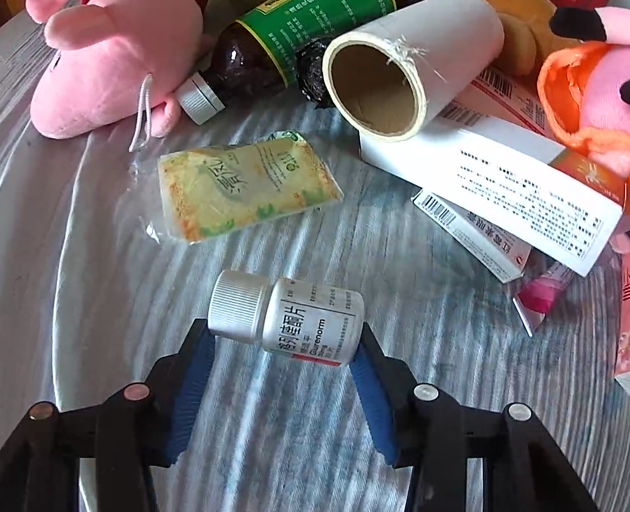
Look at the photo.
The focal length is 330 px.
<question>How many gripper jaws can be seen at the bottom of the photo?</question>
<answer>Two jaws.</answer>
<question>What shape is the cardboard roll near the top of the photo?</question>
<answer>It is a hollow cylinder with a round opening at the end.</answer>
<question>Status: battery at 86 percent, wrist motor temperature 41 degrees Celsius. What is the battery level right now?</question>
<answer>The battery is at 86 percent.</answer>
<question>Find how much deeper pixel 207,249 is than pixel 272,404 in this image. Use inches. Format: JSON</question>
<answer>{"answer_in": 0.9}</answer>
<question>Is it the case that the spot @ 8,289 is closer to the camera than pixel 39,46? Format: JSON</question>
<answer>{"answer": true}</answer>
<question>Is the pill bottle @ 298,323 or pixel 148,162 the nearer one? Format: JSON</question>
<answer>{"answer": "pill bottle @ 298,323"}</answer>
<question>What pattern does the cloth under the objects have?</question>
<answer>The cloth has thin stripes running along it, with some wrinkles.</answer>
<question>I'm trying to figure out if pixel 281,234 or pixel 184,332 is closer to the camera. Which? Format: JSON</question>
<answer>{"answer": "pixel 184,332"}</answer>
